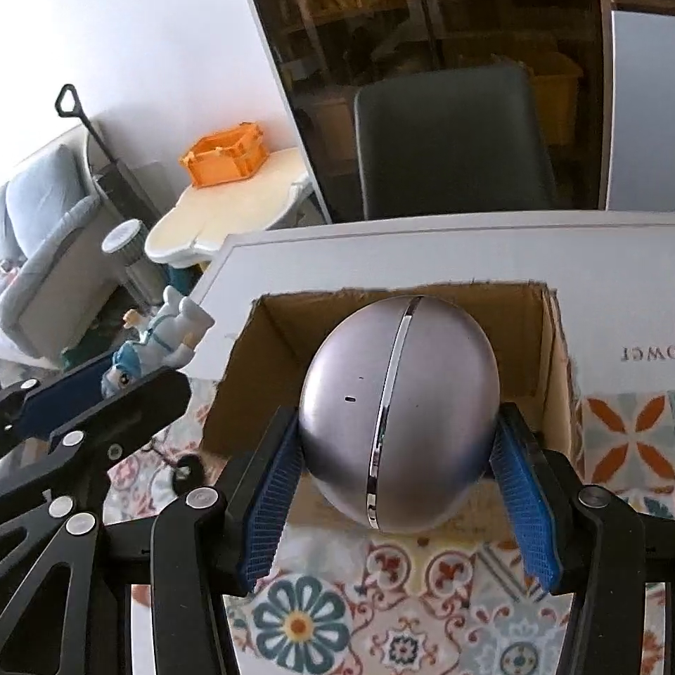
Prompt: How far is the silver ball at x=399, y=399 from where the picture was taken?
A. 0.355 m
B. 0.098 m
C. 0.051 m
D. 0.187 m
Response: B.

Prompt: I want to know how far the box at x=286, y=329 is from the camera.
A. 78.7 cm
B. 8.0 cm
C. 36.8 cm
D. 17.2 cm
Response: C.

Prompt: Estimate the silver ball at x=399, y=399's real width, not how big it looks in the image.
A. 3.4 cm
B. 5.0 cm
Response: B.

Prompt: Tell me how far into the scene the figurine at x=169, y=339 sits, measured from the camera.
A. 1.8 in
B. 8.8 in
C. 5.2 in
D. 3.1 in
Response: C.

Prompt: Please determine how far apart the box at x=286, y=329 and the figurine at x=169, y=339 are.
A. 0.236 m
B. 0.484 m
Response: A.

